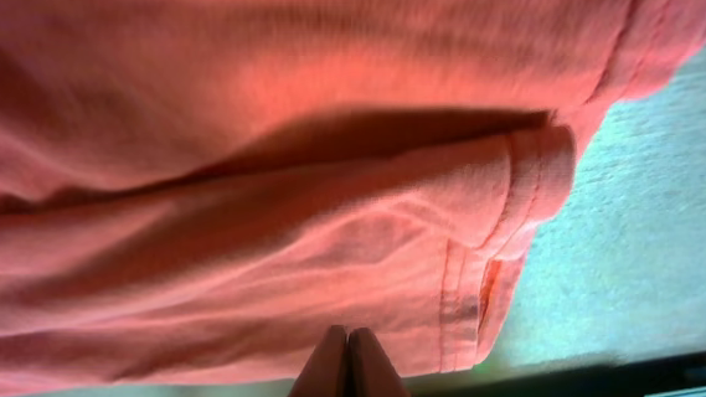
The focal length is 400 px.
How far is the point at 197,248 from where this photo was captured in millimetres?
123

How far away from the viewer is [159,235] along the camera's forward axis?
124 millimetres

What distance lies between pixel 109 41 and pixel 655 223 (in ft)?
0.63

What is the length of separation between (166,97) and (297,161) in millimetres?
38

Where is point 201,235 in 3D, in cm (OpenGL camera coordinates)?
(-4.7, -1.1, -12.3)

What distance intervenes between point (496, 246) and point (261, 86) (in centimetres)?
9.5

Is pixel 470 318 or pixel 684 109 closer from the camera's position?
pixel 684 109

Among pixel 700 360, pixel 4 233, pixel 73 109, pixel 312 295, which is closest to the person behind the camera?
pixel 73 109

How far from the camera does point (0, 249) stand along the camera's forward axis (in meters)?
0.12

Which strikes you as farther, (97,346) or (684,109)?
(97,346)

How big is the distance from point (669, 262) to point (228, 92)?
0.656 feet

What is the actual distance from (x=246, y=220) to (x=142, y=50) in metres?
0.05

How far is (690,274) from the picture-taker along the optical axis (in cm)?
19.3

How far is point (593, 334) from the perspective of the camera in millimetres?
233

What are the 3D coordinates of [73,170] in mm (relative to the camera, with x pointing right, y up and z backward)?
(-75, 7, -106)

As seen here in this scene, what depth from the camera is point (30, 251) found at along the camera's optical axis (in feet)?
0.40

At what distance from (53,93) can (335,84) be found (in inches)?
2.61

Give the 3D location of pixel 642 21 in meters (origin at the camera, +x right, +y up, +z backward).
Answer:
(0.068, 0.041, -0.094)

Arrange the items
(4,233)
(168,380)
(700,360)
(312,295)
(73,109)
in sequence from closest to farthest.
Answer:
1. (73,109)
2. (4,233)
3. (312,295)
4. (168,380)
5. (700,360)

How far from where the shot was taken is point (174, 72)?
92 mm

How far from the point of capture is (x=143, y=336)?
0.559 ft

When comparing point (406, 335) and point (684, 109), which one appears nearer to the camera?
point (684, 109)

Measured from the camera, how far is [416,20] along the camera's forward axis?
0.293 feet
